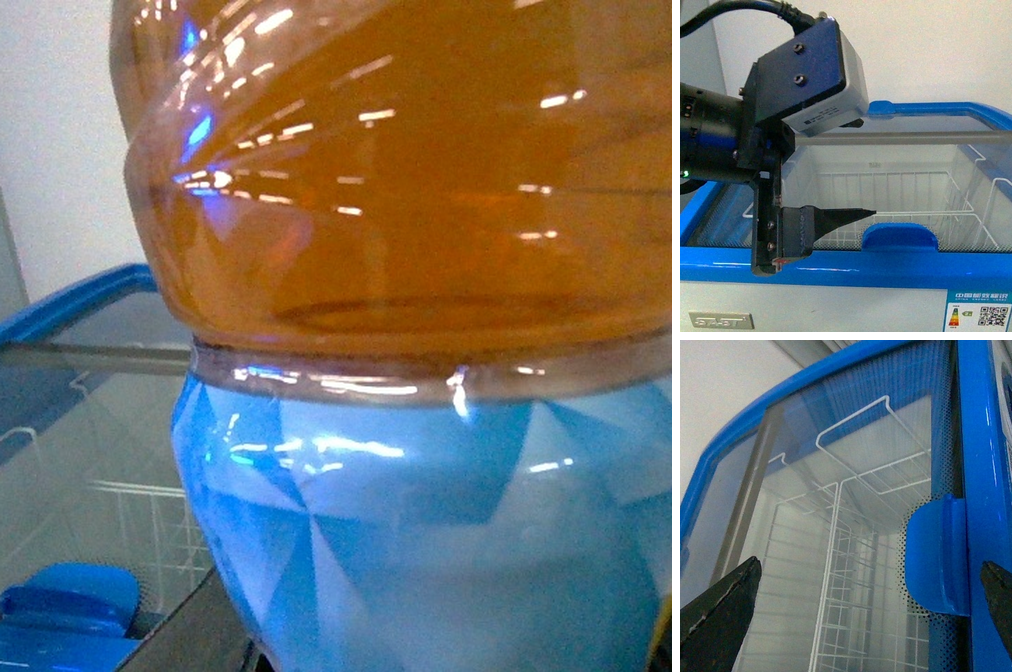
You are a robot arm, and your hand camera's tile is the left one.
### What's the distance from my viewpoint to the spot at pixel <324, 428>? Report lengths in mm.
80 mm.

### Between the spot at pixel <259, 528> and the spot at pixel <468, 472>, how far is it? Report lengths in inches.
1.0 in.

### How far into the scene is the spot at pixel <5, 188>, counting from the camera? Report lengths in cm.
83.4 cm.

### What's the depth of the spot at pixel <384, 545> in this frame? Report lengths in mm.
58 mm.

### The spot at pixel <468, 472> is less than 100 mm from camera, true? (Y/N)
Y.

